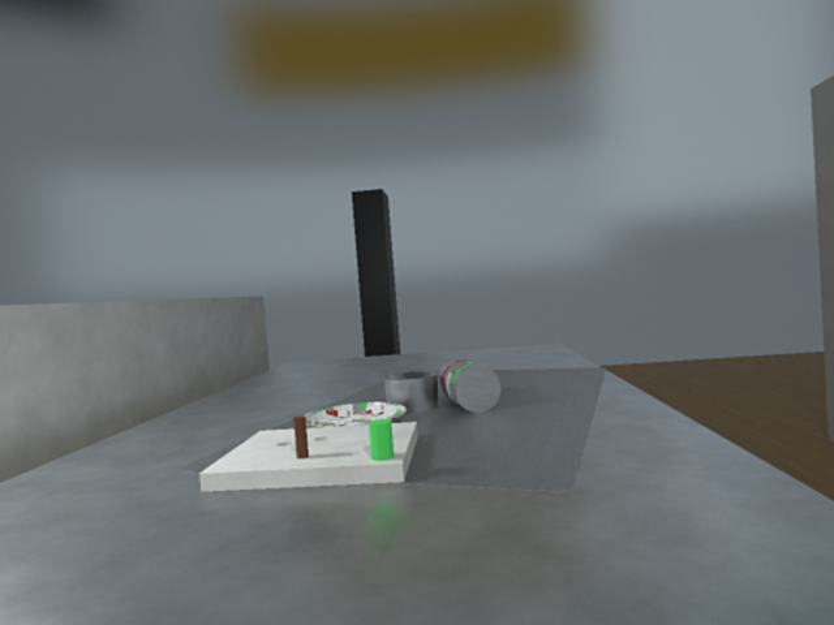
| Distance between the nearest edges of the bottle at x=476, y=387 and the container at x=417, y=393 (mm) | 6 |
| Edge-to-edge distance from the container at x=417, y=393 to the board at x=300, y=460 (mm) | 137 |
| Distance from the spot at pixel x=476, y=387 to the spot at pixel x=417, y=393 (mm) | 90 |
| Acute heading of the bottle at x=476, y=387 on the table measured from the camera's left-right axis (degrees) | 79 |
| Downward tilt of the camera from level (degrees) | 2 |
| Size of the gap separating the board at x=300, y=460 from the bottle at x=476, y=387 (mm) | 116 |
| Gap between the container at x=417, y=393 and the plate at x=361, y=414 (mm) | 8 |
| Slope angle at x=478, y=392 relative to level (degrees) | 90 |
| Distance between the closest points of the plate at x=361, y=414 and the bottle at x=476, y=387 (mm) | 72 |
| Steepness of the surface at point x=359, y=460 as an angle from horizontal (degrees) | 2 |
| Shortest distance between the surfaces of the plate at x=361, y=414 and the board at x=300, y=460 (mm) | 8 |
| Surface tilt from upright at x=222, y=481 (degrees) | 0 |
